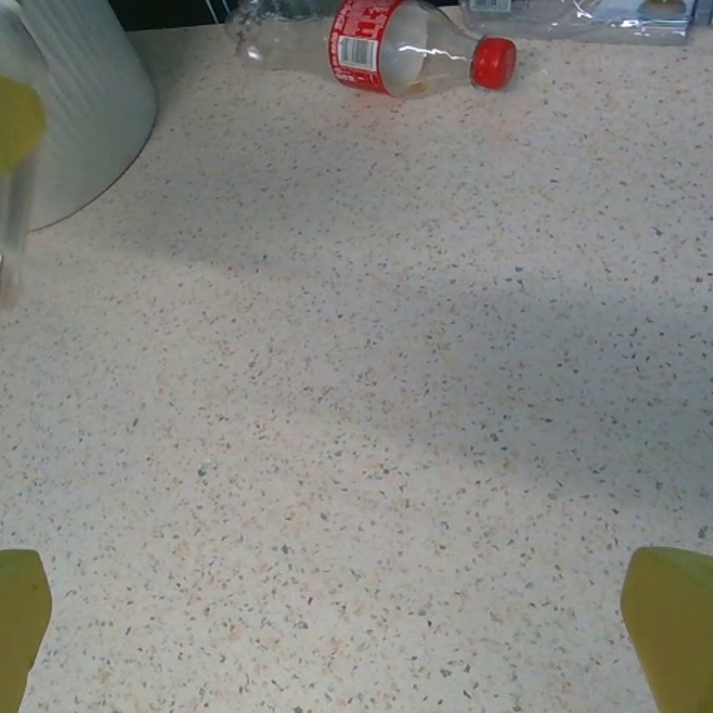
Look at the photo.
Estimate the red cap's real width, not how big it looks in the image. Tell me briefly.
For the red cap, the width is 0.028 m.
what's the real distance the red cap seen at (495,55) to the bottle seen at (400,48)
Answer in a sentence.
The distance from the red cap seen at (495,55) to the bottle seen at (400,48) is 0.067 m.
